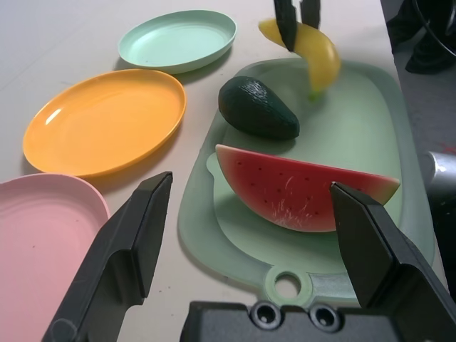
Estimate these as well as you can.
### Does the width of the avocado seen at (x=251, y=107) exceed 100 mm?
No

### Camera distance of the pink plate seen at (x=54, y=214) (millimetres)? Tell me briefly.
Estimated at 279 mm.

### Give an estimate of the overall length of the avocado seen at (x=251, y=107). Measure in millimetres. Tell me briefly.
Looks like 88 mm.

